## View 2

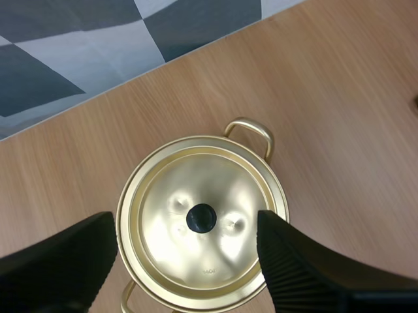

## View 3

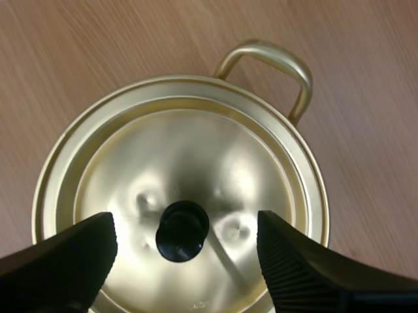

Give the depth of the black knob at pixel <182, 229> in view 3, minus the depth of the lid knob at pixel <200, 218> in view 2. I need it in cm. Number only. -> -10.2
